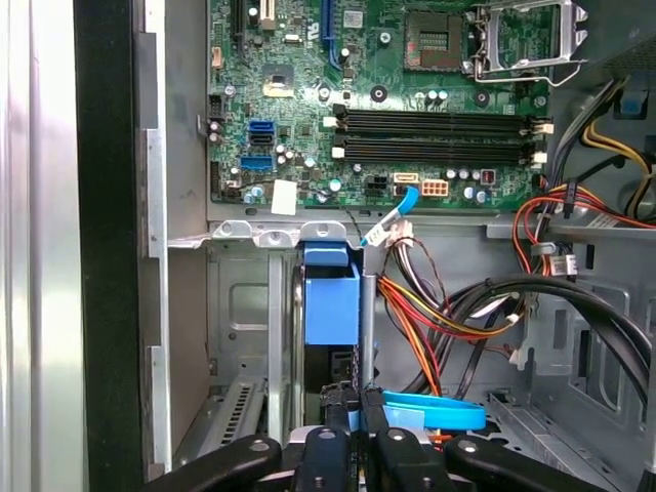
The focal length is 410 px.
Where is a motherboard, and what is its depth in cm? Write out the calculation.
Position in the image: (350, 99)
Edge pixels: (208, 105), (546, 105)
Span in pixels = 546 - 208 = 338 px
Real span ~ 24.3 cm
Depth = focal length * real span / span in pixels = 410 * 24.3 / 338 = 29.5 cm
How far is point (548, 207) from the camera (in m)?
0.29
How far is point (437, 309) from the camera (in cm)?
27.1
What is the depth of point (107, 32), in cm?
13.0
